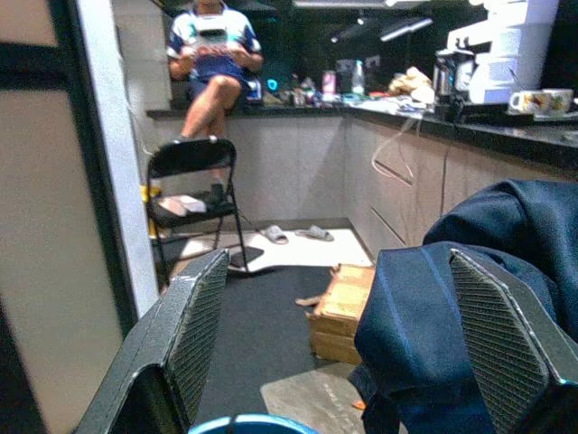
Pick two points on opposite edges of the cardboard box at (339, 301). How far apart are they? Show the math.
Actual span: about 36.7 cm
Endpoints: (330, 359), (345, 265)
Span in pixels = sqrt((345 - 330)^2 + (359 - 265)^2) = 95 px
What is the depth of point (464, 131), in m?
1.04
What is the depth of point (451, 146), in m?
1.11
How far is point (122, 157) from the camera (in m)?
1.07
